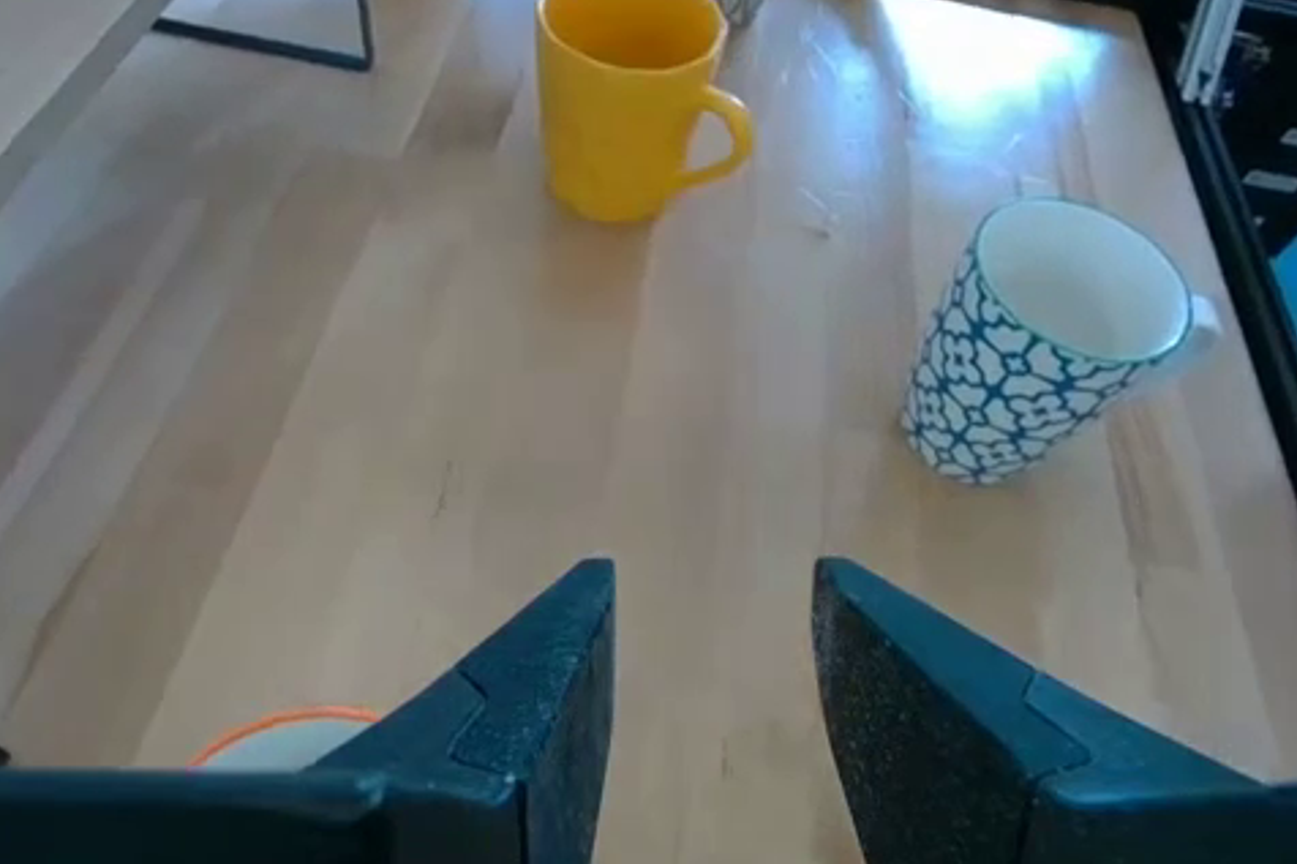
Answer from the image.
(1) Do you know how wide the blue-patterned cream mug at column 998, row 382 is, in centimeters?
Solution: roughly 8.2 centimeters
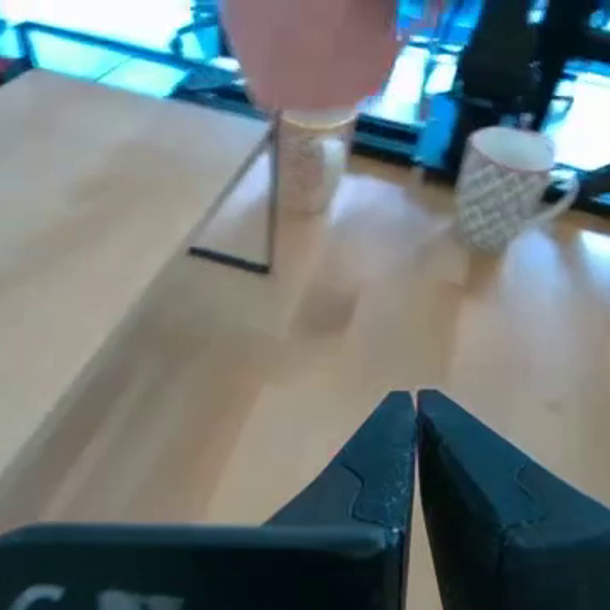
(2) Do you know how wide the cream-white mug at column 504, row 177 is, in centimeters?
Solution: roughly 10.7 centimeters
